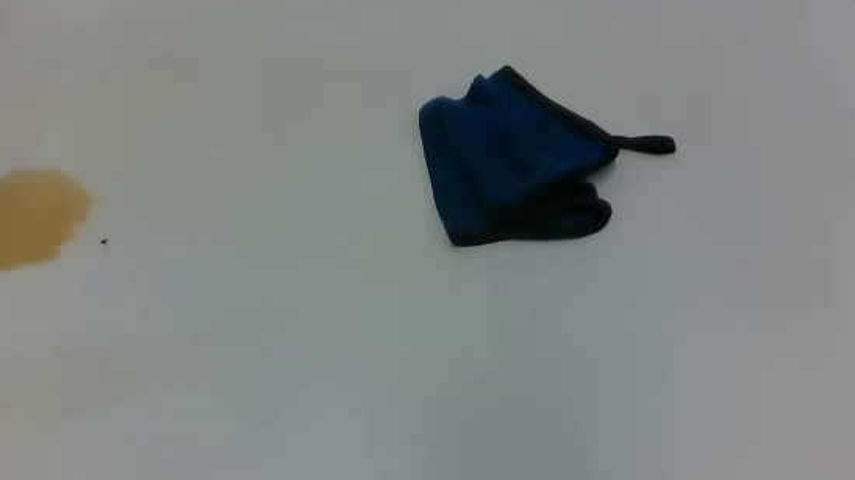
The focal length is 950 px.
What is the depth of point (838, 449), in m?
0.501
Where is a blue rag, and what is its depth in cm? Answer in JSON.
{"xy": [518, 180], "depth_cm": 59.2}
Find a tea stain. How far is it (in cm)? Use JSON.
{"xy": [21, 219], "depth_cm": 61.1}
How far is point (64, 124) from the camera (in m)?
0.656
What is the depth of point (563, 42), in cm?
68.0
